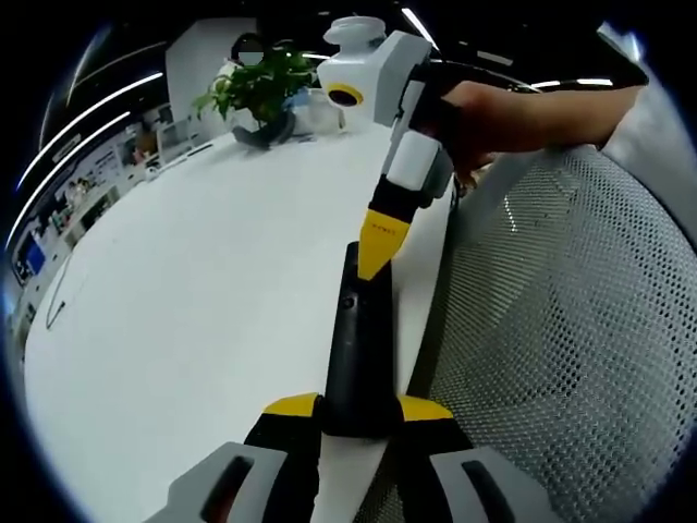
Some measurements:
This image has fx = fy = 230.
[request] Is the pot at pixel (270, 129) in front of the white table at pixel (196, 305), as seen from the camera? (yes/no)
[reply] no
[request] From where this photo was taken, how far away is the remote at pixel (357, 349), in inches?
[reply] Somewhere near 4.6 in.
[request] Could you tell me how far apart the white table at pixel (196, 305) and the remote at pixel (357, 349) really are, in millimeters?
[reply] The distance is about 158 mm.
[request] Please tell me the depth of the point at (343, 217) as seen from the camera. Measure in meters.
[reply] Roughly 0.250 m from the viewpoint.
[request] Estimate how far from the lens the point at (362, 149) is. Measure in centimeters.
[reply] I'd say 43.0 cm.
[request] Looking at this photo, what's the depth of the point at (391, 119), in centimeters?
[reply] Depth: 14.2 cm.
